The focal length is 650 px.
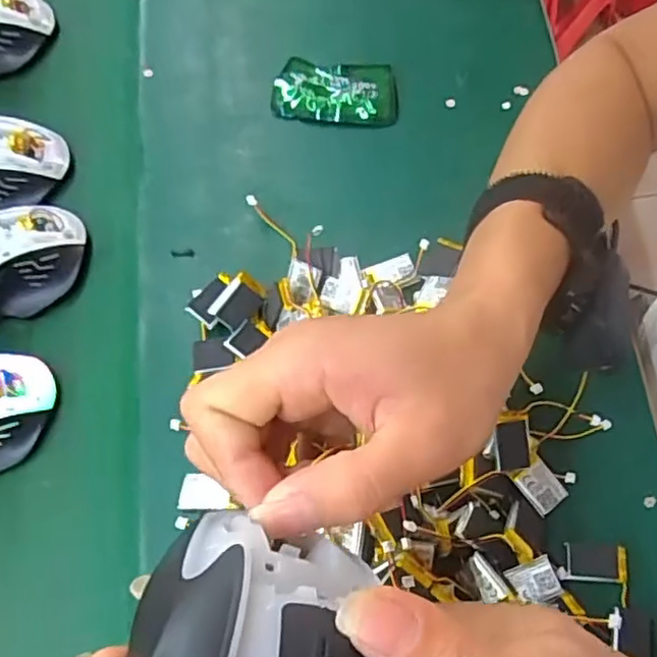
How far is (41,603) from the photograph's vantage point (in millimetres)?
376

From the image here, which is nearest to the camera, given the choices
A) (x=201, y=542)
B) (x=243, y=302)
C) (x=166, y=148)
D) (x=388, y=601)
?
(x=388, y=601)

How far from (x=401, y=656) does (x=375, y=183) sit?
0.349 metres

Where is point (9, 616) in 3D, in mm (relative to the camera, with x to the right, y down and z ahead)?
(-174, 161, 375)

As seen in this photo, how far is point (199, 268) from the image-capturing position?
44.4 centimetres

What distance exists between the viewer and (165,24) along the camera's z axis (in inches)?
20.91

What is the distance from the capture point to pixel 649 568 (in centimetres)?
31.1

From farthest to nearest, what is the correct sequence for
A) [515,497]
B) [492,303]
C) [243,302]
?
1. [243,302]
2. [515,497]
3. [492,303]

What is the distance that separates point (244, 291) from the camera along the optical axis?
0.398 metres

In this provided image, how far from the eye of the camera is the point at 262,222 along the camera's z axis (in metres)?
0.453

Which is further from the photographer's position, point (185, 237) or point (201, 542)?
point (185, 237)

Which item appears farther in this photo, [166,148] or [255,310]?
[166,148]

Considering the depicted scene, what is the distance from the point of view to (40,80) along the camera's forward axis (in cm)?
55.8

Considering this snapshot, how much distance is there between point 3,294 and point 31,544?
154 millimetres

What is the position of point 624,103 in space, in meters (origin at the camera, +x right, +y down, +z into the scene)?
(0.147, -0.110, 0.320)

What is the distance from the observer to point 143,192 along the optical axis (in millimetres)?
482

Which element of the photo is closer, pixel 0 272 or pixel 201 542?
pixel 201 542

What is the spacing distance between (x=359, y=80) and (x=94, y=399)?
0.277 m

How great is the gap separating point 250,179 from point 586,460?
286 mm

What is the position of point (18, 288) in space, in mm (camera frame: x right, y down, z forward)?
(-188, -21, 446)

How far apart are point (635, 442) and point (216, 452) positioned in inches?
9.94

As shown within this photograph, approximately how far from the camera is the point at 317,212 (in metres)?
0.454

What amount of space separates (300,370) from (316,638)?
0.263ft
